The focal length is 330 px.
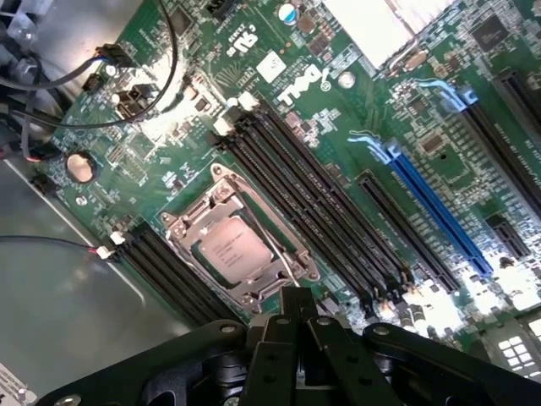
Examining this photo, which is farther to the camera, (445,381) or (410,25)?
(410,25)

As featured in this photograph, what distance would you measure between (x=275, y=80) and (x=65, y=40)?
0.151 m

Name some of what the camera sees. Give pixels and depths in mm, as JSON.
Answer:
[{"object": "small square silver-topped cpu", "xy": [231, 249], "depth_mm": 226}, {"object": "metal-framed socket", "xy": [182, 227], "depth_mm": 232}, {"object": "green motherboard", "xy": [169, 144], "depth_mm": 217}]

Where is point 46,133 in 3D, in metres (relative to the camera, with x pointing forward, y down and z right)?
(0.243, -0.054, -0.165)

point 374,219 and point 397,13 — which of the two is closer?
point 397,13

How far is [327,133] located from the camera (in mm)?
191

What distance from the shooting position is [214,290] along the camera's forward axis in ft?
0.839

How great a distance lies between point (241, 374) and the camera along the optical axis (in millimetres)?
103

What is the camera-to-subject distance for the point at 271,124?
19.4cm

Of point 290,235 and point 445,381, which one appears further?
point 290,235

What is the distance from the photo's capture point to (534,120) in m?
0.161

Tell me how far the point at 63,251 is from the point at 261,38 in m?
0.199

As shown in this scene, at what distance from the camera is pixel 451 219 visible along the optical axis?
184 millimetres

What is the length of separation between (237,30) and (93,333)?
211 mm

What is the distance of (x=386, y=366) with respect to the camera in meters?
0.098

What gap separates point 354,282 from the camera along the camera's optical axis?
8.55 inches

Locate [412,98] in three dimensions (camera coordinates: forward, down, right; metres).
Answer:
(0.174, -0.057, 0.075)

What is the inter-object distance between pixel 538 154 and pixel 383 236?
3.54 inches
